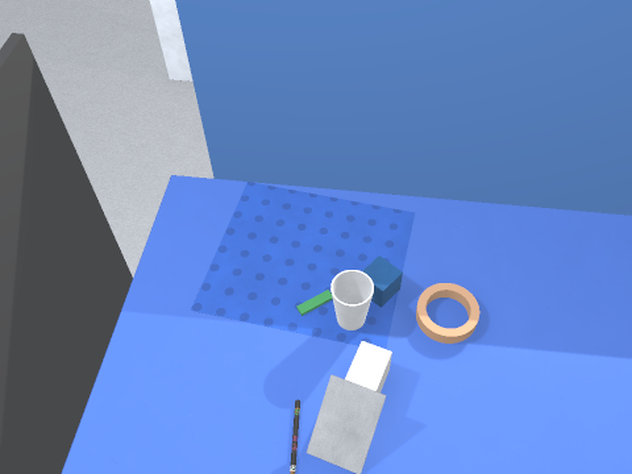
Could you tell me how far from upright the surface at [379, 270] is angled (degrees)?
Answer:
90
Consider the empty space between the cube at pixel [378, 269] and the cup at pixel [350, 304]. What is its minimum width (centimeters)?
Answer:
2.0
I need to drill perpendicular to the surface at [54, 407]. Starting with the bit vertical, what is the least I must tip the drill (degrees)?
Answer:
90
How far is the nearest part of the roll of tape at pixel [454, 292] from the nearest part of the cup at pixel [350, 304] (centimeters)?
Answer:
8.4
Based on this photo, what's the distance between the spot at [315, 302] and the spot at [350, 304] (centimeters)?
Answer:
12.1
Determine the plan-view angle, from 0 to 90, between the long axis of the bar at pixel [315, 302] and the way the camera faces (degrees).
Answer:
60
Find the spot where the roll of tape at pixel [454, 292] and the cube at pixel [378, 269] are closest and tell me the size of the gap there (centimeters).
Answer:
4.1
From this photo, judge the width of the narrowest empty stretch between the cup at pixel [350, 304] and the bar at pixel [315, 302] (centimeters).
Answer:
2.4
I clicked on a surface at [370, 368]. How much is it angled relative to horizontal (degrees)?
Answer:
0
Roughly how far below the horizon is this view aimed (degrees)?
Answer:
52
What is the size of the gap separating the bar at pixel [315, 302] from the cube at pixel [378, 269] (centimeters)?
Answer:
4.7
